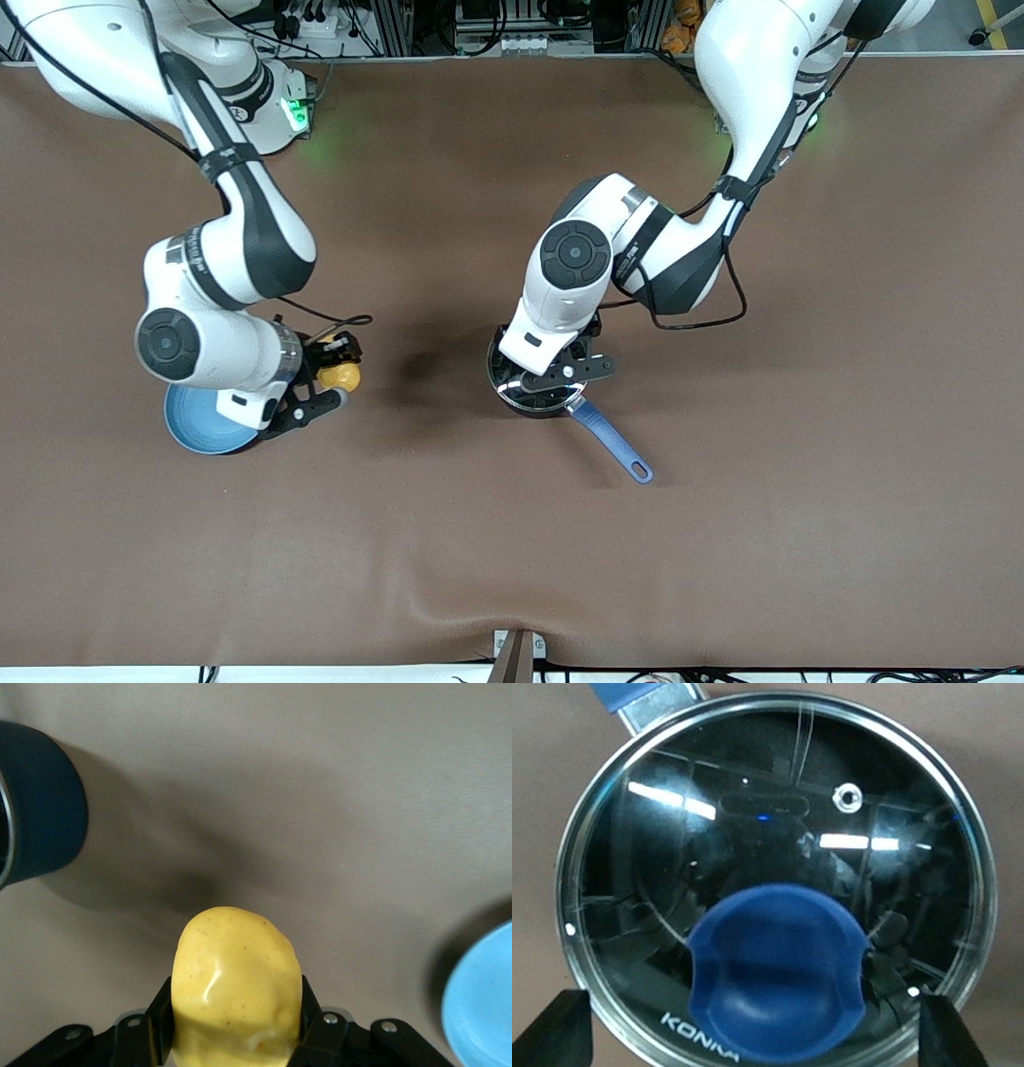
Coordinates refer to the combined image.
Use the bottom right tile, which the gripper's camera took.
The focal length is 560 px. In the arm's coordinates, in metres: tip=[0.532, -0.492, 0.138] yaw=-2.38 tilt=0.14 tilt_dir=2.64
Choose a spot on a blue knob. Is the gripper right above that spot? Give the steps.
Blue knob: at (777, 971)
Going straight down, the gripper lands at: (757, 999)
Gap right in the picture ≈ 0.006 m
Gap up in the picture ≈ 0.008 m
Picture right, in the arm's axes = (cos(yaw), sin(yaw)) = (cos(-2.38), sin(-2.38)) = (-0.724, -0.690)
Picture up, in the arm's axes = (-sin(yaw), cos(yaw)) = (0.690, -0.724)
Move = gap right · picture right + gap up · picture up = 0.006 · (-0.724, -0.690) + 0.008 · (0.690, -0.724) = (0.001, -0.010) m
Goal = tip + move = (0.532, -0.492) + (0.001, -0.010) = (0.533, -0.502) m
Distance to move = √(0.001² + (-0.010)²) = 0.010 m
Lined up (within 0.02 m)? 0.010 < 0.02, so yes
